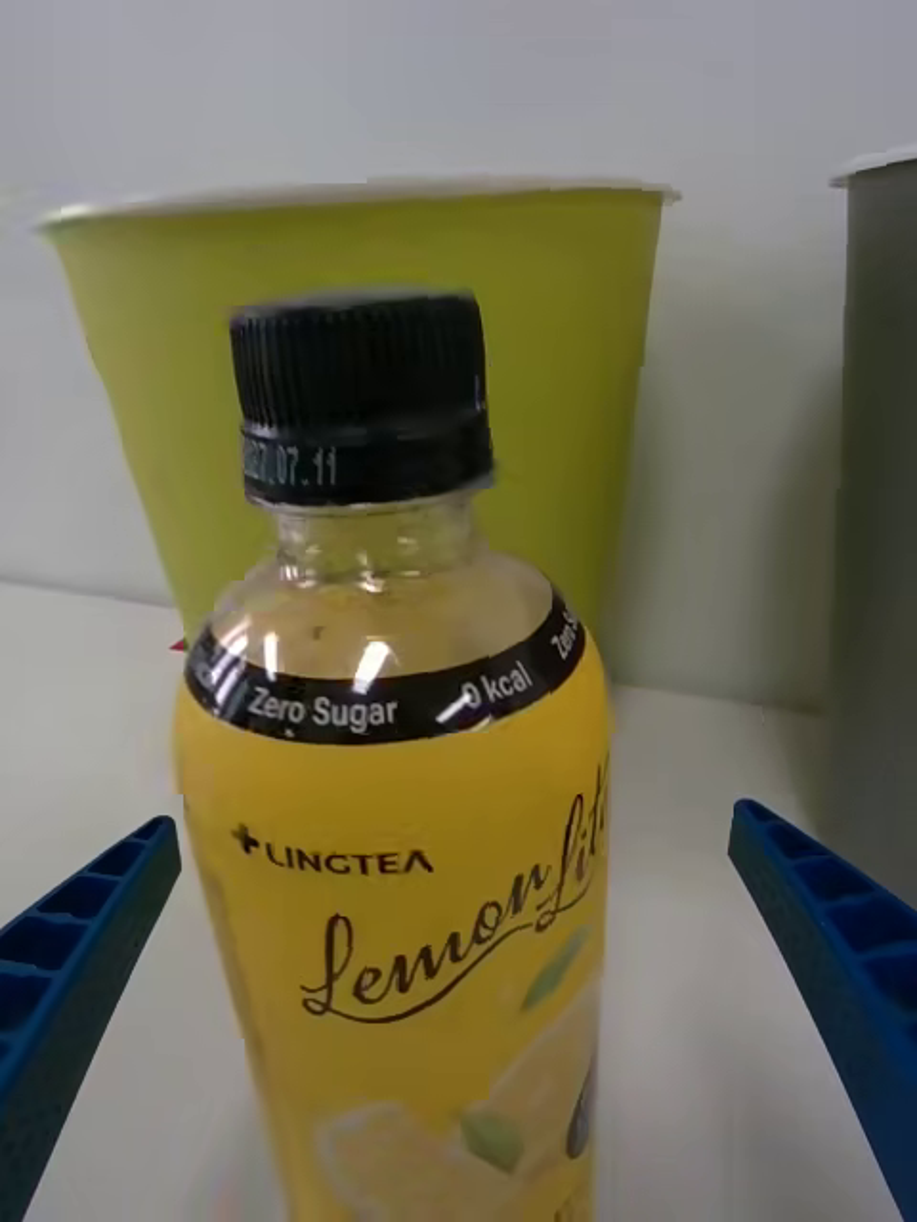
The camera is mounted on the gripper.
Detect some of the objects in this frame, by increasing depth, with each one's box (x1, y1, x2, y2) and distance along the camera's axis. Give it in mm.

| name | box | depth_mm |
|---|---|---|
| yellow lemon tea bottle | [176, 290, 608, 1222] | 81 |
| green paper cup | [42, 179, 672, 634] | 194 |

